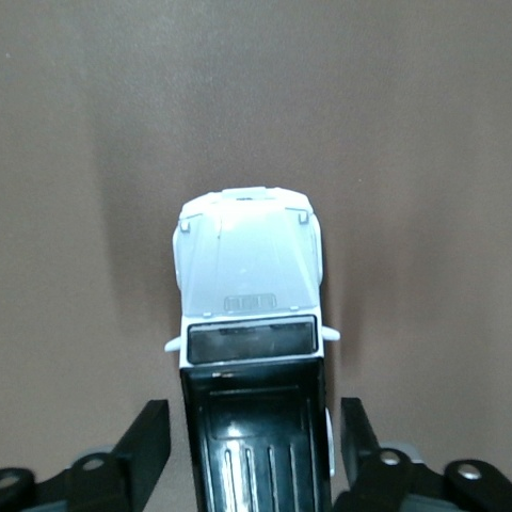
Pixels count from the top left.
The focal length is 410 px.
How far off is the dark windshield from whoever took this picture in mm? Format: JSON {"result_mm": 128}
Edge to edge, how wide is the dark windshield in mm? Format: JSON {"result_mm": 11}
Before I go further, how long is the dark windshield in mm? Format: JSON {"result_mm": 39}
